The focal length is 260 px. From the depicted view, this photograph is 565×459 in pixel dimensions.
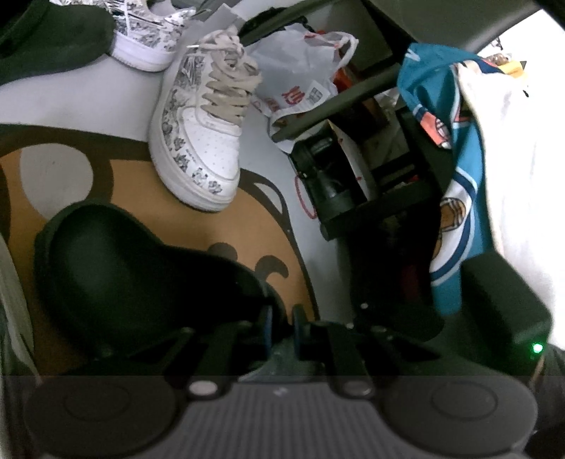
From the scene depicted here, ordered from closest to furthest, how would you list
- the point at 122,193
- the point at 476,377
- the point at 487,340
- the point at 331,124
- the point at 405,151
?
the point at 476,377, the point at 487,340, the point at 122,193, the point at 331,124, the point at 405,151

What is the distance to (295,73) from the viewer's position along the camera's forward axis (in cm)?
43.5

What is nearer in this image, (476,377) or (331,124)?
(476,377)

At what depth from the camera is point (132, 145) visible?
0.23 metres

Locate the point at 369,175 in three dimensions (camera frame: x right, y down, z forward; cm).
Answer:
(21.5, -17.8, 58.7)

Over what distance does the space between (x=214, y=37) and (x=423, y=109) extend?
0.29 metres

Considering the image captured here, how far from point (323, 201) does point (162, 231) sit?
0.36 metres

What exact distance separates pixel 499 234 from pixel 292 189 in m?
0.37

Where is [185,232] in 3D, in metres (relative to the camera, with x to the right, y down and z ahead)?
(-0.096, -0.017, 0.255)

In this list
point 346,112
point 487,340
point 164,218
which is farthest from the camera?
point 346,112

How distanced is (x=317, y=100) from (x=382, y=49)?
0.58 meters

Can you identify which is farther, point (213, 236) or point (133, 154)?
point (213, 236)

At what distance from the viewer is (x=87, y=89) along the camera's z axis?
0.19 meters

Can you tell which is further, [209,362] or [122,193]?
[122,193]

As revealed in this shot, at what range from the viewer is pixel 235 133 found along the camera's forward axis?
26.7 cm

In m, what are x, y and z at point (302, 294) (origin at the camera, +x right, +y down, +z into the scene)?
(0.033, 0.068, 0.388)

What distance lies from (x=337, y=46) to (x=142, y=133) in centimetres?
41.3

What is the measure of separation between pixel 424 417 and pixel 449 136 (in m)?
0.36

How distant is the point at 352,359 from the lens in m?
0.07

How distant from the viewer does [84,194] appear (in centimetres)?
17.3

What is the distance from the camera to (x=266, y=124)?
1.698ft

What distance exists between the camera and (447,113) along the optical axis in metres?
0.27

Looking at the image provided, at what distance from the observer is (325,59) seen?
1.344ft
